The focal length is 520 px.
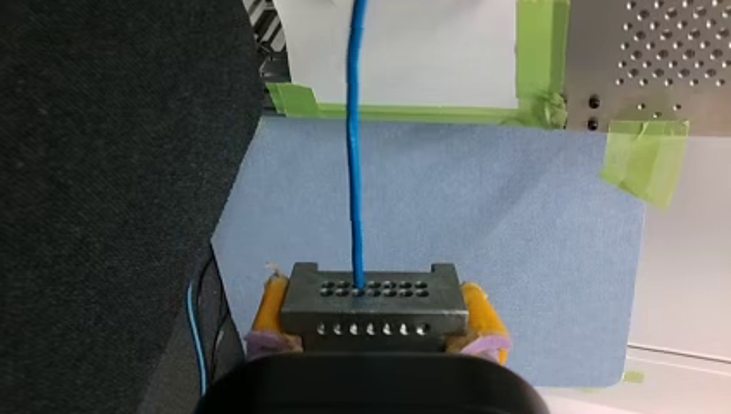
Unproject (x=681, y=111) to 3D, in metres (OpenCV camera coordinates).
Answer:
(0.292, -0.102, 0.484)

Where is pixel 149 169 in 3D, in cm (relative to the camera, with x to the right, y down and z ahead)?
(-18.9, -4.5, 45.0)

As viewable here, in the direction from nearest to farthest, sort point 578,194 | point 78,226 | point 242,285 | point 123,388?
1. point 78,226
2. point 123,388
3. point 578,194
4. point 242,285

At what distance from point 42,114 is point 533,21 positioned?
1.257ft

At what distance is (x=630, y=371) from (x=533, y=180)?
0.430 metres

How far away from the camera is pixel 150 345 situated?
1.664 feet

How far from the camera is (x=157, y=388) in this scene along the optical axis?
0.755 m

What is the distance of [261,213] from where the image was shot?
30.72 inches

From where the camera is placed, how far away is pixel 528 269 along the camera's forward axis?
0.763 m

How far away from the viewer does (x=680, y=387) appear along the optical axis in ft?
2.861

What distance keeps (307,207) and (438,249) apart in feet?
0.667

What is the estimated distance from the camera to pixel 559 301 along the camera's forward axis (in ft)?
2.569

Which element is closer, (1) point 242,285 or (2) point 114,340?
(2) point 114,340

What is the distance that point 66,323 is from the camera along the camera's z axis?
38.8 cm

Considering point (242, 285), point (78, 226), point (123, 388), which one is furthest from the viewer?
point (242, 285)

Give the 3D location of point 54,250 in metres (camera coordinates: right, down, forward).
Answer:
(-0.220, 0.021, 0.365)

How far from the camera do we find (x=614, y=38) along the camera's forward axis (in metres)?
0.437

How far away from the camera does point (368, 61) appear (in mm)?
545

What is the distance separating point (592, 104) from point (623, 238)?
28.1 cm

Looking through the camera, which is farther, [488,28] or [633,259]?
[633,259]

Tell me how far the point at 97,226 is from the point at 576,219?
577 millimetres

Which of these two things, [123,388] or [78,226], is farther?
[123,388]

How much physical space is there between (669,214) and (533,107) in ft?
0.878
